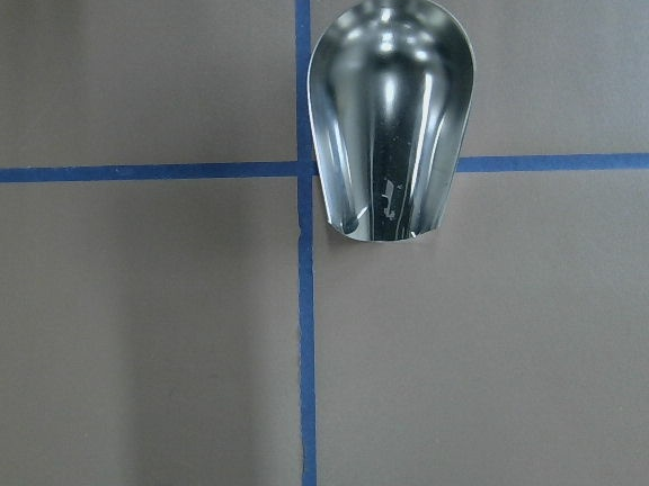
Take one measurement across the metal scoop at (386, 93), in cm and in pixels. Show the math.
True span ≈ 9.5 cm
Edge pixels: (308, 93), (471, 93)
Span in pixels = 471 - 308 = 163 px
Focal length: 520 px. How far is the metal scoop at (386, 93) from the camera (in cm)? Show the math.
Distance from the camera = focal length · true span / span in pixels = 520 · 9.5 / 163 = 30.3 cm
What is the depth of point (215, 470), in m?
0.351
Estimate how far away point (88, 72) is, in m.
0.354
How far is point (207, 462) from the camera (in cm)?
35.1
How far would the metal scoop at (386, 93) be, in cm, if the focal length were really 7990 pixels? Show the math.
Distance from the camera = focal length · true span / span in pixels = 7990 · 9.5 / 163 = 465.7 cm
